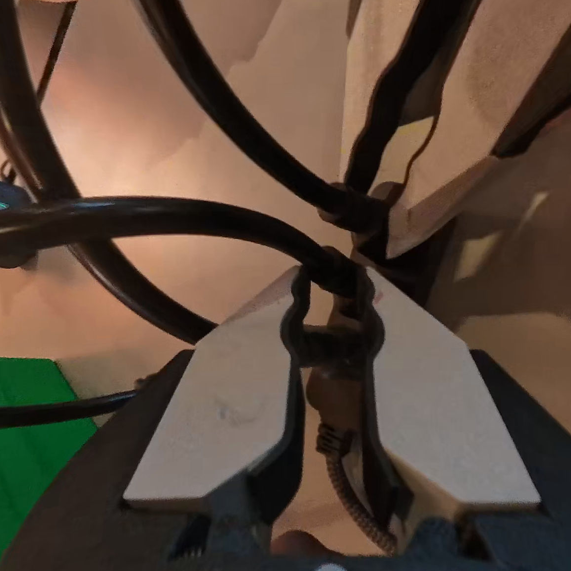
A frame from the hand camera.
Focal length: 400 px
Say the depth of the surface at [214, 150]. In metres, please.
0.295 metres.
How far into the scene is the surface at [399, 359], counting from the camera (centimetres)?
8.9 centimetres.
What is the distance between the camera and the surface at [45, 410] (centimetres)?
17.4 centimetres.
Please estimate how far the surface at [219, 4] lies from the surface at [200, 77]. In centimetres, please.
25.8 centimetres.
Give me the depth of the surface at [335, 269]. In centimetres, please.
13.5 centimetres.
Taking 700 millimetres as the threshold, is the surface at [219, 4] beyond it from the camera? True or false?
False.
